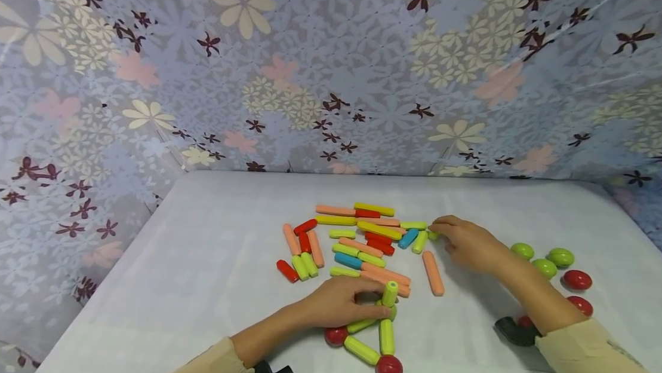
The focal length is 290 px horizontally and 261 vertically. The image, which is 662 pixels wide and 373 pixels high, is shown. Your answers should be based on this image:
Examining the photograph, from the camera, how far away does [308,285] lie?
507 millimetres

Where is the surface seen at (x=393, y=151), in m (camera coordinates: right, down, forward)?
(0.136, -0.085, 0.637)

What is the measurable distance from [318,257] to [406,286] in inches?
6.38

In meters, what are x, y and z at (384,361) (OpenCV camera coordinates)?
(0.073, 0.263, 0.395)

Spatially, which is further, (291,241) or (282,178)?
(282,178)

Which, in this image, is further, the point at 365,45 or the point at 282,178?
the point at 282,178

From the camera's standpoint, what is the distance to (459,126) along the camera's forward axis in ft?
1.734

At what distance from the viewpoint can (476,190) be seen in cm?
67.6

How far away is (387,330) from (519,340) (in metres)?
0.174

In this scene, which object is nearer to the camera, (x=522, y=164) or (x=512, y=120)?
(x=512, y=120)

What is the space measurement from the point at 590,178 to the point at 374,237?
0.529 meters

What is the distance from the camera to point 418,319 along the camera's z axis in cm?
46.4

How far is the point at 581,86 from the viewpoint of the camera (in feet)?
1.613

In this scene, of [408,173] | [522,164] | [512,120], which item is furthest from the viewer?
[408,173]

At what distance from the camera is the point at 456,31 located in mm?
408

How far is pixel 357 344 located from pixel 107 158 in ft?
1.824

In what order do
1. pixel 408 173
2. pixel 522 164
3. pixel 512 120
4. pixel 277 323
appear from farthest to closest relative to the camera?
pixel 408 173
pixel 522 164
pixel 512 120
pixel 277 323

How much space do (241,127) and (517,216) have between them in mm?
619

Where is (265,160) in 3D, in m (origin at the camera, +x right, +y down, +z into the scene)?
(-0.165, -0.072, 0.719)

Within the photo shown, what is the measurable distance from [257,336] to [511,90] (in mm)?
558

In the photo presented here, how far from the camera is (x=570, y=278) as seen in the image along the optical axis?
1.596 feet

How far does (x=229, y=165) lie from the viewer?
755 mm

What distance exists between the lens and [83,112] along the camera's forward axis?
0.458m
